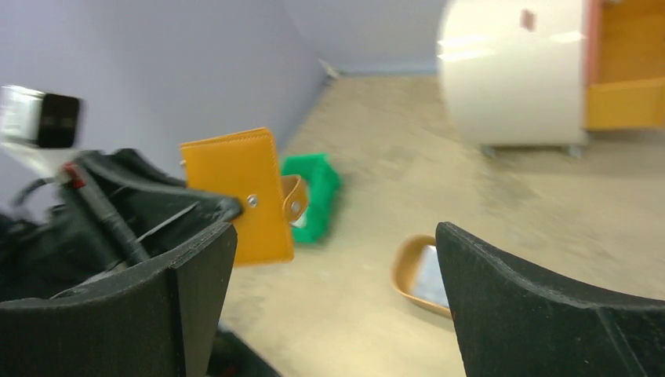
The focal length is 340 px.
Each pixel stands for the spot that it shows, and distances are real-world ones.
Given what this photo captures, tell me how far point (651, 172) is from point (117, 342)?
24.32 inches

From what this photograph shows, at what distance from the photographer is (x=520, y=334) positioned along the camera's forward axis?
0.081 metres

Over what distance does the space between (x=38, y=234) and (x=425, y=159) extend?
22.74 inches

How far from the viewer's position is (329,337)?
559 mm

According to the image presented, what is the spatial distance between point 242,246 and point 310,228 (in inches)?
15.24

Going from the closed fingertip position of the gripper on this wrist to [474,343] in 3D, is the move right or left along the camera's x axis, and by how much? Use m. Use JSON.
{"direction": "right", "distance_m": 0.045}

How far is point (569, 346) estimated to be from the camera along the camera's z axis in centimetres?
6.3

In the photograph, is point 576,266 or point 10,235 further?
point 576,266

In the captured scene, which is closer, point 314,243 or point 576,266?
point 576,266

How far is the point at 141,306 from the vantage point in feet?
0.257

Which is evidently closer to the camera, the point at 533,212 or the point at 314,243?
the point at 533,212

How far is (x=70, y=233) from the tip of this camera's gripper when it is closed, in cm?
22.0

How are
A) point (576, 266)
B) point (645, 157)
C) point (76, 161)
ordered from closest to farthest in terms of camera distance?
point (76, 161)
point (576, 266)
point (645, 157)

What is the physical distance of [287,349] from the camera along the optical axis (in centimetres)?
58.5

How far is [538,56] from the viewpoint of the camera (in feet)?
1.272

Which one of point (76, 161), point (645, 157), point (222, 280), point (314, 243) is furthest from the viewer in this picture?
point (314, 243)

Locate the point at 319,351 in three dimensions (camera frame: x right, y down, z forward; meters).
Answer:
(-0.032, 0.256, 0.554)

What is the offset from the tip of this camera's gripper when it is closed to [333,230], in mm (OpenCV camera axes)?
(-9, 57, 530)

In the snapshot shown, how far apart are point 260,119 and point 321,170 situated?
333mm

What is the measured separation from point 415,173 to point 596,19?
0.356 metres

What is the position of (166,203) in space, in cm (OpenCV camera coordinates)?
(-13.0, 0.7, 25.5)

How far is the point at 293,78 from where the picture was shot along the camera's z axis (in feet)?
3.174

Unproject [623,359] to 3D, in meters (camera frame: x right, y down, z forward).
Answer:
(0.047, 0.027, 0.055)

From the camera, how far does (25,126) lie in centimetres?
23.5

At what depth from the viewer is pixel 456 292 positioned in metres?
0.124

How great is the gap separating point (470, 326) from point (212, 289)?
0.293ft

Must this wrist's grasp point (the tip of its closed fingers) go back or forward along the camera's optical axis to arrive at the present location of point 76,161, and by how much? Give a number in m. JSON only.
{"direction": "forward", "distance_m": 0.094}
